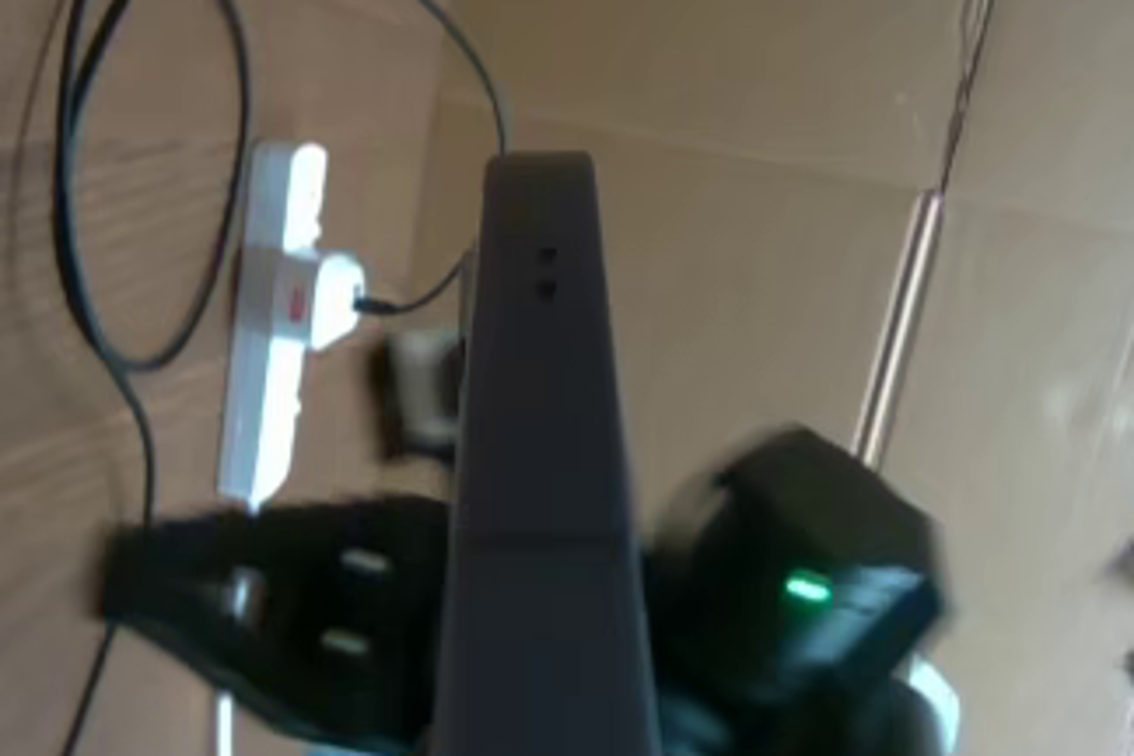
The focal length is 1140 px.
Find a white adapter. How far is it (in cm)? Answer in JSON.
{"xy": [299, 292], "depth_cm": 61.4}
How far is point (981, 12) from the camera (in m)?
0.935
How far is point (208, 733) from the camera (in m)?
0.735
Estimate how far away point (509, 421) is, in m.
0.094
